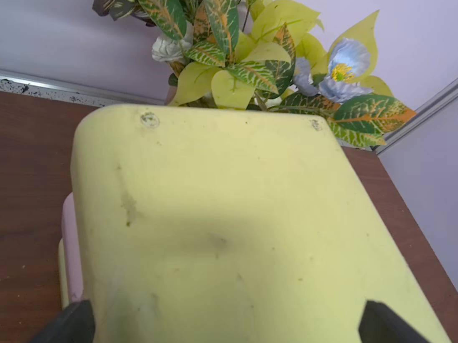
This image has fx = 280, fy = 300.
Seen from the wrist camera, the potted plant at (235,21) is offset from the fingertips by 1.1 centimetres to the right.
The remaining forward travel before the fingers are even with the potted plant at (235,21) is 18.0 centimetres.
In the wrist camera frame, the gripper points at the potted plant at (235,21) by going up.
